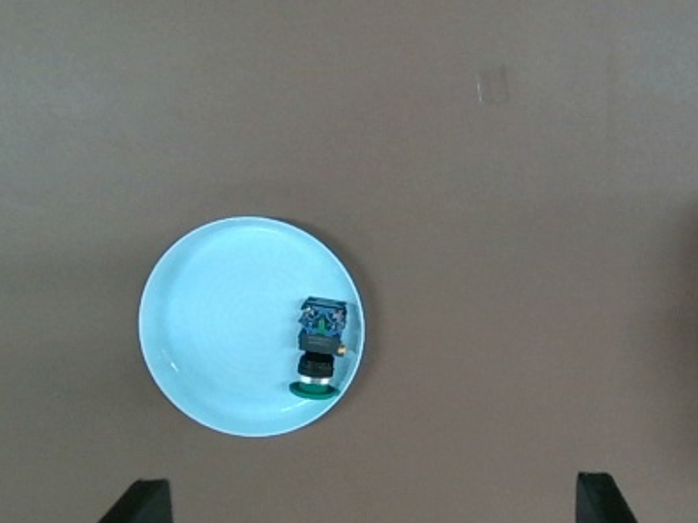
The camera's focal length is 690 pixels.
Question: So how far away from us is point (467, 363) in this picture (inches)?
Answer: 22.6 inches

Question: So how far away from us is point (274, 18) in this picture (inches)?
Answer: 21.5 inches

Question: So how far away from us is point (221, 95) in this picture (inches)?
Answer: 22.1 inches

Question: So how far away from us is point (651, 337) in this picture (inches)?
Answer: 21.7 inches

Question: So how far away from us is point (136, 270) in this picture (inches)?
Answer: 23.4 inches

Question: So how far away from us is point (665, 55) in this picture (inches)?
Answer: 20.2 inches

